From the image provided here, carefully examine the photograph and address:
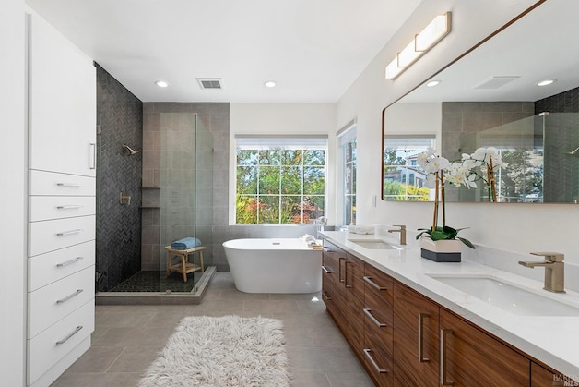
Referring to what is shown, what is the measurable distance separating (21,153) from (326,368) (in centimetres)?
212

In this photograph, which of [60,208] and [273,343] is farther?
[273,343]

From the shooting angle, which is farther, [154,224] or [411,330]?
[154,224]

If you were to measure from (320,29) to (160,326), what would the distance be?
9.44 feet

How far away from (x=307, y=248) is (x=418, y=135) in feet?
5.91

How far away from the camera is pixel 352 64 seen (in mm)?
3061

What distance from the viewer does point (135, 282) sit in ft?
12.1

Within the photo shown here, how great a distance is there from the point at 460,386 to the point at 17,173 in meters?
2.01

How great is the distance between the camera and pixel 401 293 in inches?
51.4

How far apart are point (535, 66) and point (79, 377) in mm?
2964

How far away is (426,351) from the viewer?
111cm

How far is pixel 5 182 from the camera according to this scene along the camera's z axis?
130 cm

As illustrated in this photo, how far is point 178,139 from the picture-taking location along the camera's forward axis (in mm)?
3180

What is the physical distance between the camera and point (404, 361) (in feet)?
4.20

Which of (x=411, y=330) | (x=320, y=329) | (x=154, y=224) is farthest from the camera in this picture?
(x=154, y=224)

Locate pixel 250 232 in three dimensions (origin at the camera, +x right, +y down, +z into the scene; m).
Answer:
(-0.58, 0.58, 4.33)

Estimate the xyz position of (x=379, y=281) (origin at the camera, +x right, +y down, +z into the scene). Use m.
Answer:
(0.48, 0.47, 1.55)

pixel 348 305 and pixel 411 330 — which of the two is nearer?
pixel 411 330

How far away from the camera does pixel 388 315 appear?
1.44 metres

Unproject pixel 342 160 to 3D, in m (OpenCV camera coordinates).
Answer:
(0.78, -0.48, 4.26)

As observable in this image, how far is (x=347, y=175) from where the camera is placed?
4.24 m

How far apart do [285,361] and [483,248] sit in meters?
1.42

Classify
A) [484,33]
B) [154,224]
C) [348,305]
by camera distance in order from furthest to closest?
1. [154,224]
2. [348,305]
3. [484,33]
